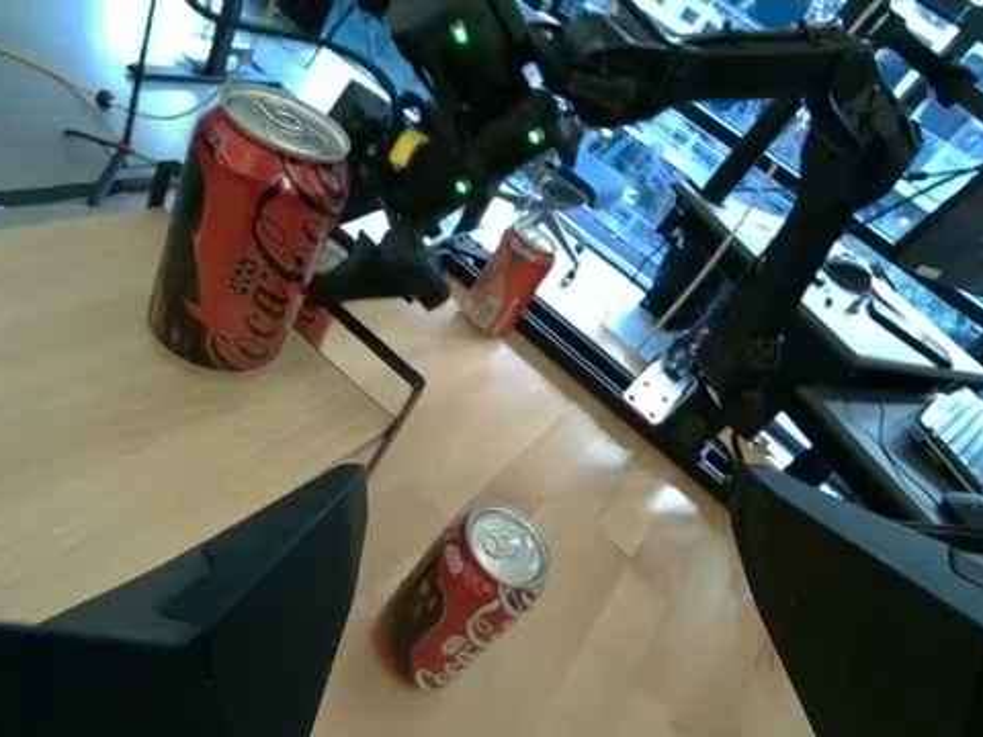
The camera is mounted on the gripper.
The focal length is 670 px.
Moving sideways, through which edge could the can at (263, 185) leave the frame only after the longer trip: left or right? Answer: right
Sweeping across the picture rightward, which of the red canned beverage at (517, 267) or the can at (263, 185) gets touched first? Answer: the can
